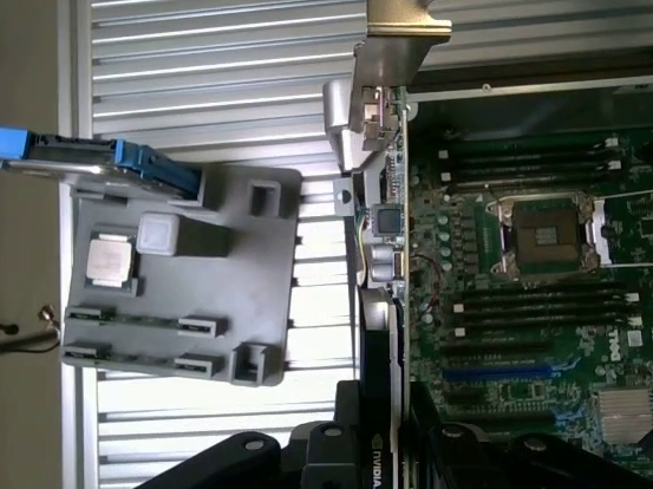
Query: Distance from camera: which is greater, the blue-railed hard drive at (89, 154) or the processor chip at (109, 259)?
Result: the processor chip
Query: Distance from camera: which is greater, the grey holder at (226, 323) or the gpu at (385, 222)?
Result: the grey holder
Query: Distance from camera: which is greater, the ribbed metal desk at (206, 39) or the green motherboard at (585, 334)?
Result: the ribbed metal desk
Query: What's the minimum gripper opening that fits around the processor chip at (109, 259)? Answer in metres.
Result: Around 0.047 metres across.
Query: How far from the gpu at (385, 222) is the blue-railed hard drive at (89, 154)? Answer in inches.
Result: That's roughly 10.2 inches.
